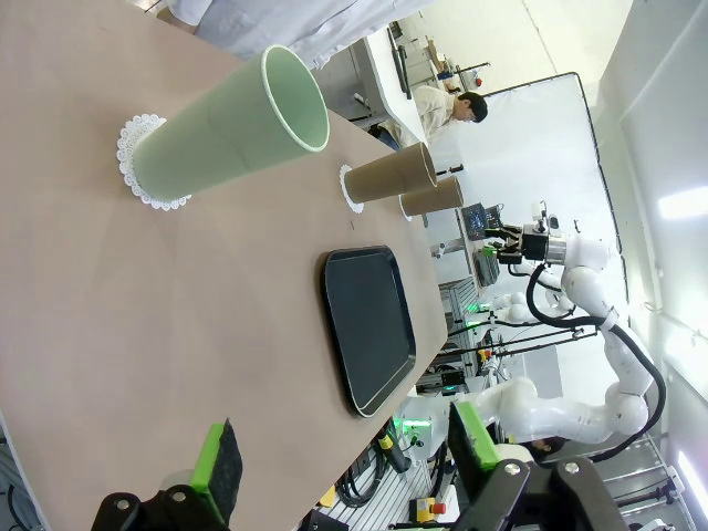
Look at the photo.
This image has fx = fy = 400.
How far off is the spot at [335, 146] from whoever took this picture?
Roughly 728 millimeters.
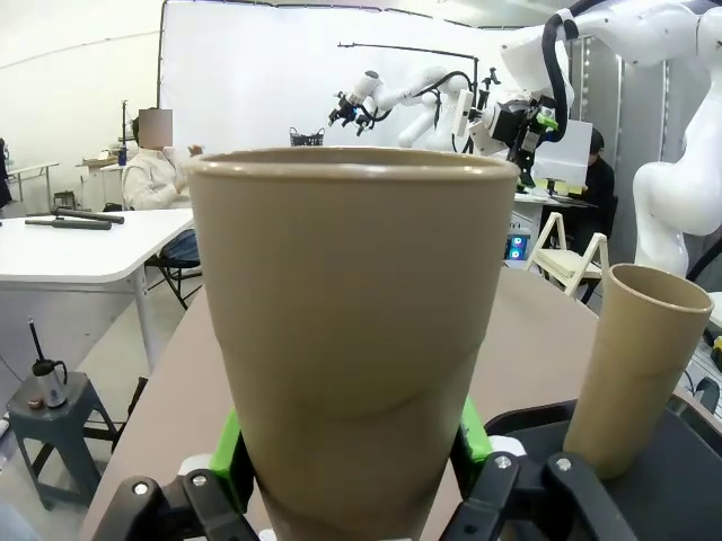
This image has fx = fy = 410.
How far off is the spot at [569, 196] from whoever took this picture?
Roughly 2107 millimeters.
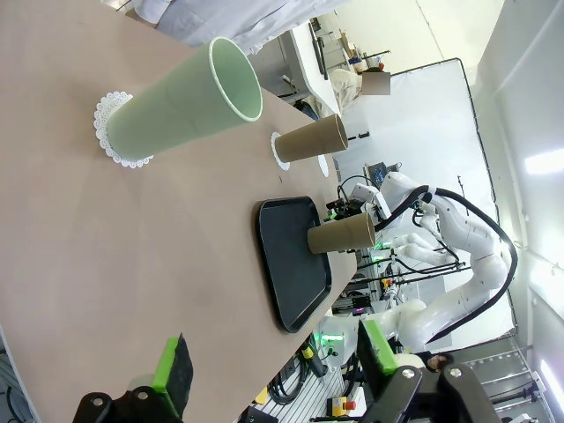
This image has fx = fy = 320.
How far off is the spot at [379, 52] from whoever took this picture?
Roughly 4149 millimeters.
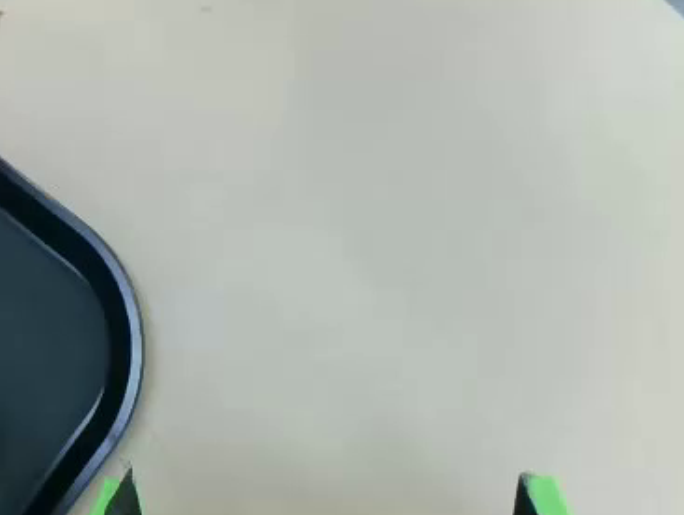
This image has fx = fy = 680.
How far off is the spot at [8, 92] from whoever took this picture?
Roughly 256 millimeters.
